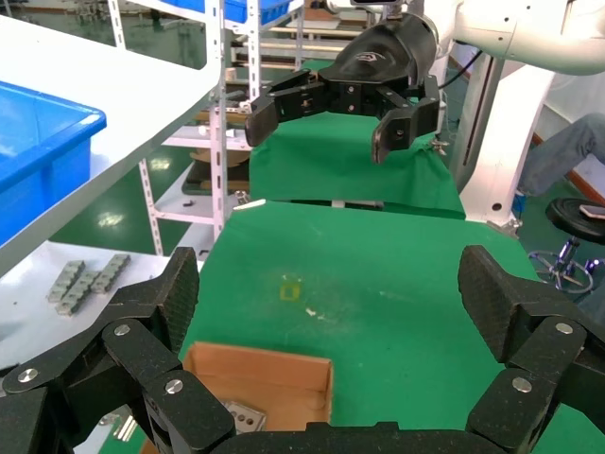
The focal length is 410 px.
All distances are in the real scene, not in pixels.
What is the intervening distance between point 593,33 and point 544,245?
94.29 inches

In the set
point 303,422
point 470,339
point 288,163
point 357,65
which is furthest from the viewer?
point 288,163

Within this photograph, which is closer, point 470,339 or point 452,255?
point 470,339

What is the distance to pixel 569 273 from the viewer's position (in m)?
2.22

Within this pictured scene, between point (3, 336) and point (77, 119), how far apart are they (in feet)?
1.76

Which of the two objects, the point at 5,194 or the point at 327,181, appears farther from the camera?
the point at 327,181

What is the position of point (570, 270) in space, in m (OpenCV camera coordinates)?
(1.468, 0.236, 2.247)

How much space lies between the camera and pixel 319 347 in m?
0.61

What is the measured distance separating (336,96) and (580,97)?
13.495ft

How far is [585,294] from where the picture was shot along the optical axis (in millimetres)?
2091

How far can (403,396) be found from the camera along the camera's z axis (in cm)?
54.5

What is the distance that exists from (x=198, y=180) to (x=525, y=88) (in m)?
1.53

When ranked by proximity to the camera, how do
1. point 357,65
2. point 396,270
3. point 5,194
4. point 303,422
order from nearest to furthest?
1. point 5,194
2. point 357,65
3. point 303,422
4. point 396,270

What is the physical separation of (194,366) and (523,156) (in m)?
1.93

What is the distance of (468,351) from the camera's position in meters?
0.61

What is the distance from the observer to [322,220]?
894 millimetres

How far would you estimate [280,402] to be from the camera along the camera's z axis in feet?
1.68

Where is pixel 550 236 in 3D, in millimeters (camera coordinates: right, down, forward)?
(1618, 65, 2679)

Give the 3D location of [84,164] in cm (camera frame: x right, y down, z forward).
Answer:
(-21.4, -6.2, 40.1)

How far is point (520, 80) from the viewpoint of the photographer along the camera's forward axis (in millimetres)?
1768

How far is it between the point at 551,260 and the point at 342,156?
1700 mm

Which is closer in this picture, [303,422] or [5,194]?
[5,194]

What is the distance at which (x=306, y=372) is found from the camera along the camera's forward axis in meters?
0.51
